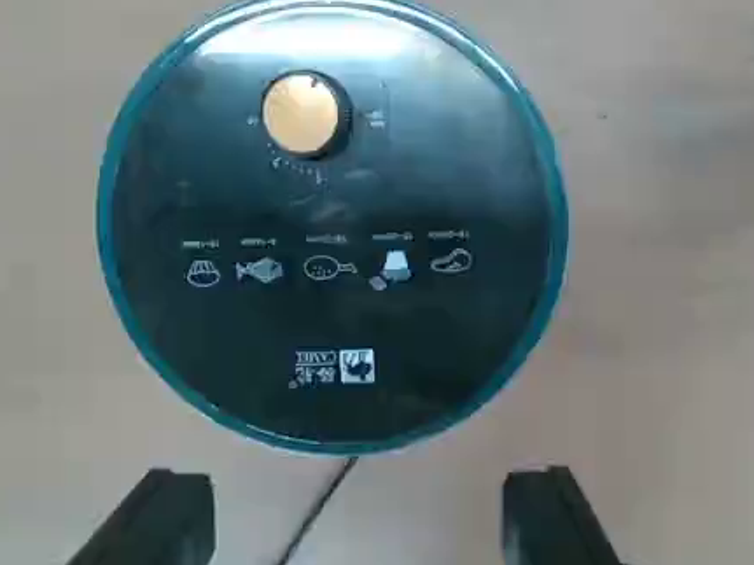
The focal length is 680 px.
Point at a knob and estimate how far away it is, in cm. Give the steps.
Position in the image: (305, 111)
Edge pixels: (261, 115), (350, 115)
Size in pixels = 350 - 261 = 89 px
Actual size ≈ 3.5 cm
Distance from the camera = focal length × actual size / size in pixels = 680 × 3.5 / 89 = 26.7 cm
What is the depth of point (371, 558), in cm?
62.7
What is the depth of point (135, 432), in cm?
60.9
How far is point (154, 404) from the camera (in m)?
0.603
